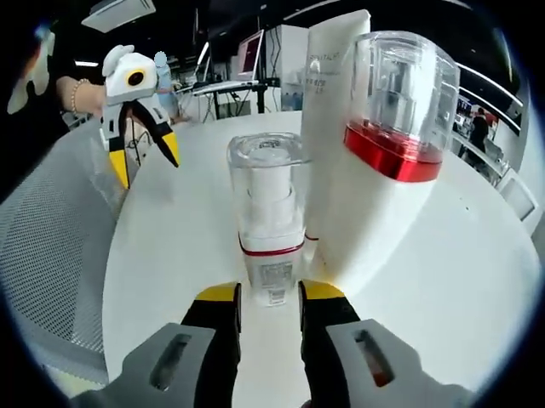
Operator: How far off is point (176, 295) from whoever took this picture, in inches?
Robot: It's 5.1 in away.
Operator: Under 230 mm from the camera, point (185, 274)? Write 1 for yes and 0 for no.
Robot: 1
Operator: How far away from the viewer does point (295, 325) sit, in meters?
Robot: That's 0.114 m.
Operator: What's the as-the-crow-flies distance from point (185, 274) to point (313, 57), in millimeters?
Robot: Approximately 201 mm.
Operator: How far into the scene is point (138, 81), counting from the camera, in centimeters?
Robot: The depth is 14.3 cm.
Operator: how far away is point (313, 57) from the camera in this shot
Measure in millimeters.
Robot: Point (313, 57) sits about 80 mm away.
